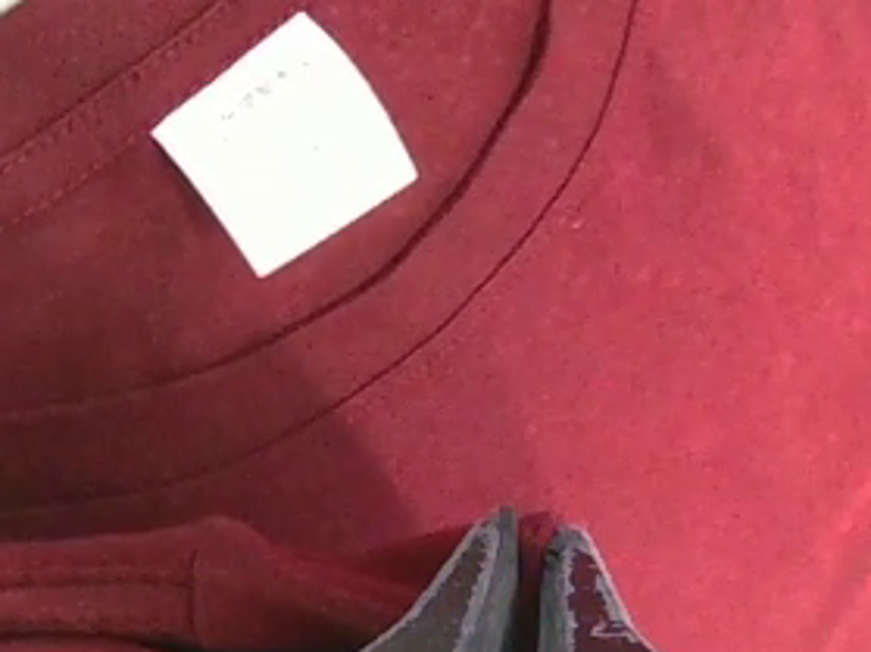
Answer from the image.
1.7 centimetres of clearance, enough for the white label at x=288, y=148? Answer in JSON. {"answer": false}
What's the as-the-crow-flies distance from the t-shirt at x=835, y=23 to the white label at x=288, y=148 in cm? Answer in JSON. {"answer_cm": 12.6}
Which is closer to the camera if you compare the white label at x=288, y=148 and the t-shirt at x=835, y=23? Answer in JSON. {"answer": "white label"}
